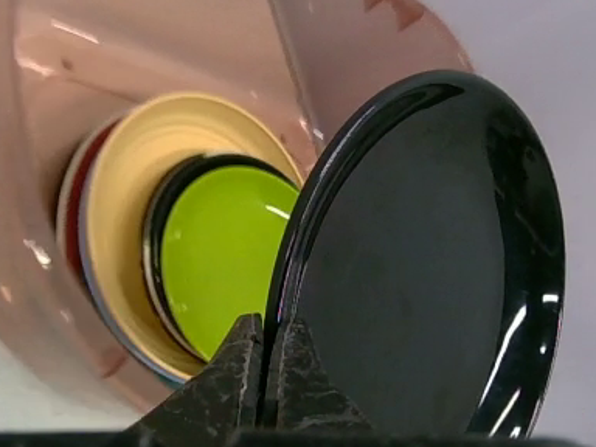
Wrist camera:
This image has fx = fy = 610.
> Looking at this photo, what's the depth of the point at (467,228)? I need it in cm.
22.1 cm.
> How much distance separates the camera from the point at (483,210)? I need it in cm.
22.5 cm.
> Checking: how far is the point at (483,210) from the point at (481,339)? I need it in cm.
5.0 cm.
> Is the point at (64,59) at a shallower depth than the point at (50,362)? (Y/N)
N.
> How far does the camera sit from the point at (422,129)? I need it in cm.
19.6 cm.
